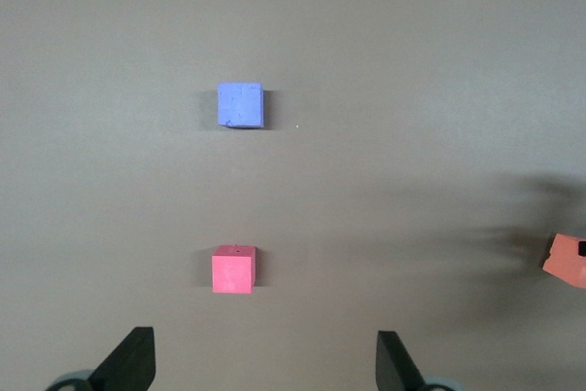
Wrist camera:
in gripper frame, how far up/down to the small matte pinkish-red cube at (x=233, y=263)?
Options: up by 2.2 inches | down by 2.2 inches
down by 2.2 inches
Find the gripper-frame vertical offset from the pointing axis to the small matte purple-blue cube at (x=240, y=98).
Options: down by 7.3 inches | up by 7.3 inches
up by 7.3 inches
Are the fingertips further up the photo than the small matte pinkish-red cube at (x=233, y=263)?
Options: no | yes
no
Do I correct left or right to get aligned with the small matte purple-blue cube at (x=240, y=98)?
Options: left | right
left
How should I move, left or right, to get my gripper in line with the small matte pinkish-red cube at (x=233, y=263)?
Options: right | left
left
